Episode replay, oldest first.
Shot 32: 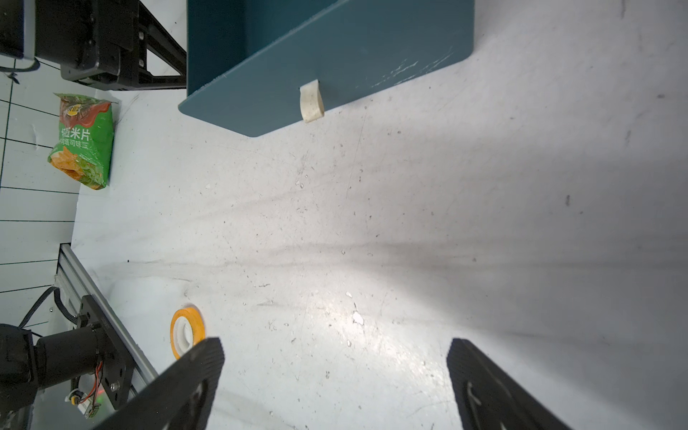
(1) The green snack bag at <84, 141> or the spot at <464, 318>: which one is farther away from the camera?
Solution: The green snack bag at <84, 141>.
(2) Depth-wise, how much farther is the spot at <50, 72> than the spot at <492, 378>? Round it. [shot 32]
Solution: 15 in.
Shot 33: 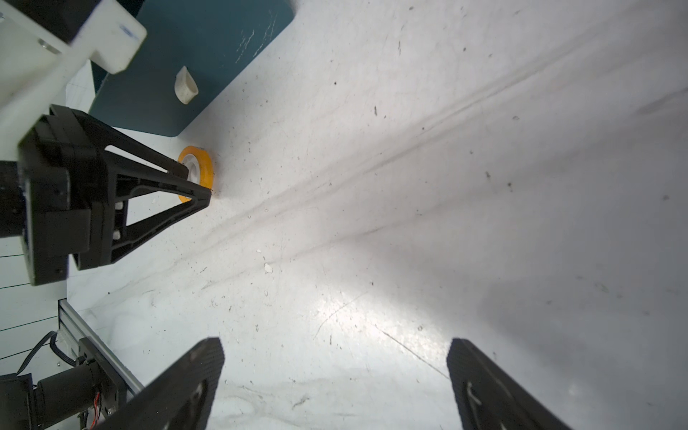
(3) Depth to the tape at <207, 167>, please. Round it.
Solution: 9 in.
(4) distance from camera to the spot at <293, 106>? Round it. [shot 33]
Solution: 7 in.
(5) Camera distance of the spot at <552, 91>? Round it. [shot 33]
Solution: 4 in.
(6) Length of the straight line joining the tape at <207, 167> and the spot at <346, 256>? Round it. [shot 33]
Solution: 6 in.
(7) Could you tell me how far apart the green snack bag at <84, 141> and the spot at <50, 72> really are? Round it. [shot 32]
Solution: 8 in.
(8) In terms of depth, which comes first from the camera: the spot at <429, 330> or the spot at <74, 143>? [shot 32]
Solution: The spot at <429, 330>.
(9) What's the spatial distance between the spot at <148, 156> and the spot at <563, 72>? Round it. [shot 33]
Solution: 10 in.
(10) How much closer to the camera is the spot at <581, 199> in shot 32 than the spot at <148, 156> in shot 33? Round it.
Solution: 3 in.
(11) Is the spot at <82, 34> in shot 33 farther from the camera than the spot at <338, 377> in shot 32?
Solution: No.
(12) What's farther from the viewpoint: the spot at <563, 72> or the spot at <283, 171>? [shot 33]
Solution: The spot at <283, 171>.
